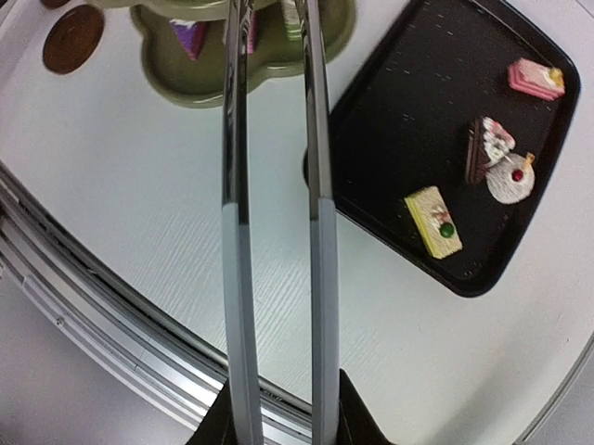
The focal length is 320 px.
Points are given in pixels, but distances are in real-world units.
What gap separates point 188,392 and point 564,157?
54.1 cm

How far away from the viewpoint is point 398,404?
12.60 inches

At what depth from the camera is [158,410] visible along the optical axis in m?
0.33

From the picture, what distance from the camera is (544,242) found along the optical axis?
29.8 centimetres

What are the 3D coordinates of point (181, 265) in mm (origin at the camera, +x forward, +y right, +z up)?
(329, -118, -46)

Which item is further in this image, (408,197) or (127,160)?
(127,160)

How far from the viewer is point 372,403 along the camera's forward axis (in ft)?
1.06

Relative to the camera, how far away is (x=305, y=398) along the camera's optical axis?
1.070ft

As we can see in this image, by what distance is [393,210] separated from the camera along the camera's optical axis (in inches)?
12.19

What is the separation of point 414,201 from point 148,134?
28.7 centimetres

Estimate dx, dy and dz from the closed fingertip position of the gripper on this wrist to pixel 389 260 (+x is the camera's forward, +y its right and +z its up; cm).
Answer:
(22.0, 10.1, 1.4)

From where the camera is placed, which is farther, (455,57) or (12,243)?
(12,243)

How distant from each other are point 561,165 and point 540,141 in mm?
44

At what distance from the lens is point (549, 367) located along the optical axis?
30.2cm

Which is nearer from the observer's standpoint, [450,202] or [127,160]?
[450,202]

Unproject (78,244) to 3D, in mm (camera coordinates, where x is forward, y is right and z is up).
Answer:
(338, -265, -27)

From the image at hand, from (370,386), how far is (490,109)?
341 millimetres

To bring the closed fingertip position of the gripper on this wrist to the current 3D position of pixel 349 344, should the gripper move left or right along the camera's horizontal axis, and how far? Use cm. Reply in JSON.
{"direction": "right", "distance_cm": 6.3}

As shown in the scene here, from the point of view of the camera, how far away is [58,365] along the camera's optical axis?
1.115ft

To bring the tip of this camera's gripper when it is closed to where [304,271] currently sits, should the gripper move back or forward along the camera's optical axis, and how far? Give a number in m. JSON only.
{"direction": "forward", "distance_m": 0.226}

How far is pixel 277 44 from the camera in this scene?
30.6 centimetres

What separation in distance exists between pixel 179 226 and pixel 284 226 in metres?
0.11

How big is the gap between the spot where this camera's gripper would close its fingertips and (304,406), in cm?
28.5

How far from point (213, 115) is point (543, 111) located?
0.39 meters

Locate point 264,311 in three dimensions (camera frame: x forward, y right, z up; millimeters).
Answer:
(325, -28, -92)
